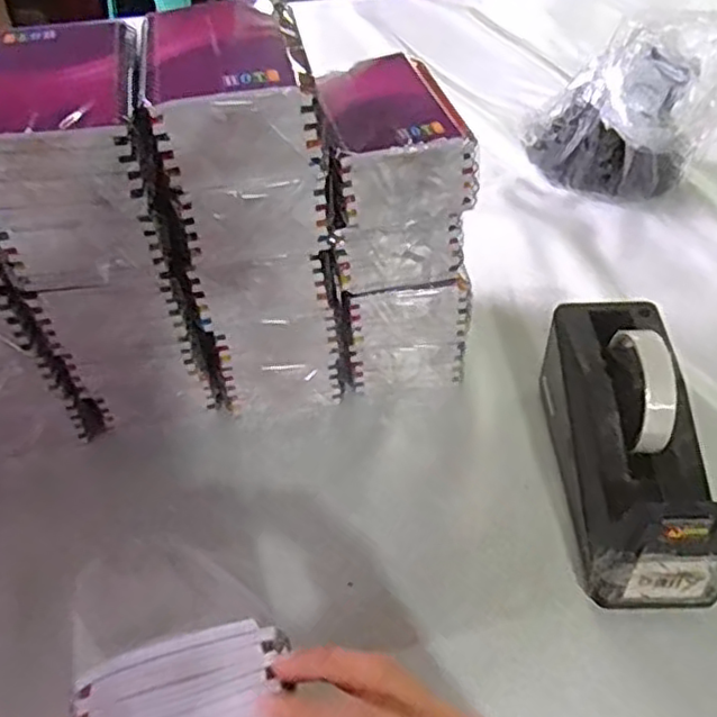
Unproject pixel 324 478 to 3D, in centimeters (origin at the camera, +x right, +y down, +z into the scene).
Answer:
(-2.6, 9.0, 55.2)

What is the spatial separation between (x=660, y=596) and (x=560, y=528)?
0.078m

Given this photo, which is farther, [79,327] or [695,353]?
[695,353]

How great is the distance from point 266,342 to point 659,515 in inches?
11.28

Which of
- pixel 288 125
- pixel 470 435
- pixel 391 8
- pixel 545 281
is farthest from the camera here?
pixel 391 8

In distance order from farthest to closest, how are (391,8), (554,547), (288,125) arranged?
(391,8) → (554,547) → (288,125)

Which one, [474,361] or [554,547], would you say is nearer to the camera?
[554,547]

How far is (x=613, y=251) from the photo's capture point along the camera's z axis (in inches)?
28.72

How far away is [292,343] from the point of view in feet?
1.778

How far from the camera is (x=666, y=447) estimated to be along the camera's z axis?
46.9cm

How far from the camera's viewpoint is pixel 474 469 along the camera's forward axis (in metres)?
0.558

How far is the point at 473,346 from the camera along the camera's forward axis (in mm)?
644

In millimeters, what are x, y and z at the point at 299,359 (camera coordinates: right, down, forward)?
(-45, 0, 558)

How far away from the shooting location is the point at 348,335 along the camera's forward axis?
57.1cm

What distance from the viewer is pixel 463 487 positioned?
0.546 meters

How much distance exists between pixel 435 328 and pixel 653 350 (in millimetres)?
159

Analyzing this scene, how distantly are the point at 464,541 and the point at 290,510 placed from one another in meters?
0.127

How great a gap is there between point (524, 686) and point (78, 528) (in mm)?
319

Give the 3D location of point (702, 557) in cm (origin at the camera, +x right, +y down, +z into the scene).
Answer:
(20.3, 11.7, 43.1)

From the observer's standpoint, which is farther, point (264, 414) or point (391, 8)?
point (391, 8)

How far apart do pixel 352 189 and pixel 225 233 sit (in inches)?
3.37

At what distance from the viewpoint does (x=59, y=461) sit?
571 millimetres

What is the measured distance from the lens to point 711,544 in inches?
16.62
